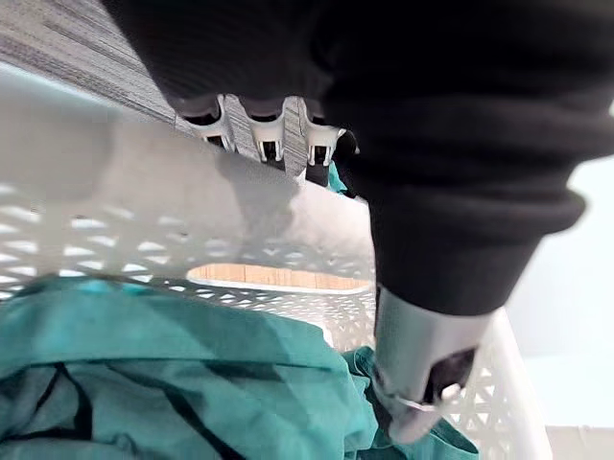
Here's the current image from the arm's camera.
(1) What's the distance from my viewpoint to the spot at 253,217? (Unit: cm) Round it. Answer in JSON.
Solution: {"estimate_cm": 8}
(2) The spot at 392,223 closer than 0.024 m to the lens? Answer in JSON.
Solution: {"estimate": false}
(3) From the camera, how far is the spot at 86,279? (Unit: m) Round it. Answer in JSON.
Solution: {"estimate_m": 0.07}
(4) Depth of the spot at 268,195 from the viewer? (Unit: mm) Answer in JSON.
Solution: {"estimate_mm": 80}
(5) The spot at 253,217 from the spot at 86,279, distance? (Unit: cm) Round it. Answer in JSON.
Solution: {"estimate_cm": 4}
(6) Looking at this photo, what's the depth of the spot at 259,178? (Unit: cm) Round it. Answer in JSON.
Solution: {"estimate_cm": 8}
